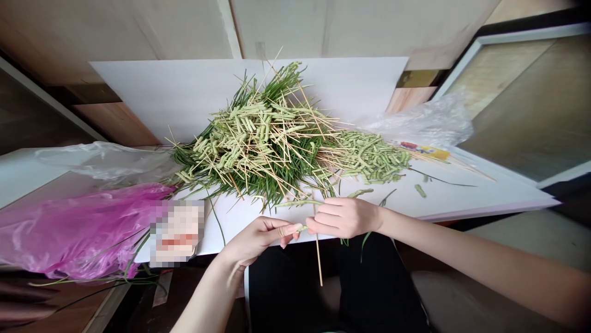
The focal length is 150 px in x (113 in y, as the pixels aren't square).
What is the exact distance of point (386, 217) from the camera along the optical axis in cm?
22.7

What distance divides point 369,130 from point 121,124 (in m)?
1.009

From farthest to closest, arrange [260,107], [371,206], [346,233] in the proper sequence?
[260,107], [371,206], [346,233]

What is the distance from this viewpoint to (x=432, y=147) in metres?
0.582

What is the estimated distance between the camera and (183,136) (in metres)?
1.383

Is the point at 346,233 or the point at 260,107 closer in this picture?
the point at 346,233

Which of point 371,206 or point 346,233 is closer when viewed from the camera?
point 346,233

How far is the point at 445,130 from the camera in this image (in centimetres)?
55.2

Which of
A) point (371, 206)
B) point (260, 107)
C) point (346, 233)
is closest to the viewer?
point (346, 233)

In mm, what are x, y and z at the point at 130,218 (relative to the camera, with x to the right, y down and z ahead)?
(-365, 152, 338)

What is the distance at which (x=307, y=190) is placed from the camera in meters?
0.409

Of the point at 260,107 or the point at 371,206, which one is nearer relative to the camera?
the point at 371,206

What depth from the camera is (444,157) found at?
0.528m

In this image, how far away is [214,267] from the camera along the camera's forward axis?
0.659 feet

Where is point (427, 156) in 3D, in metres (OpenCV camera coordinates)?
(0.499, -0.060, 0.531)

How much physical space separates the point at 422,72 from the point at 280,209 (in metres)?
0.942

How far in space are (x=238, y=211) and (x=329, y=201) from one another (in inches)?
9.48

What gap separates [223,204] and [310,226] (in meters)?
0.258

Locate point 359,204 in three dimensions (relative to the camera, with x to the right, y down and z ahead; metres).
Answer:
(0.103, 0.070, 0.217)

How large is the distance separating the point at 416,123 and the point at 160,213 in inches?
34.40

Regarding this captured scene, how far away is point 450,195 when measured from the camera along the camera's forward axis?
384 mm

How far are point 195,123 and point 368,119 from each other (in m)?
1.431

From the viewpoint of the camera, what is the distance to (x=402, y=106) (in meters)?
0.656
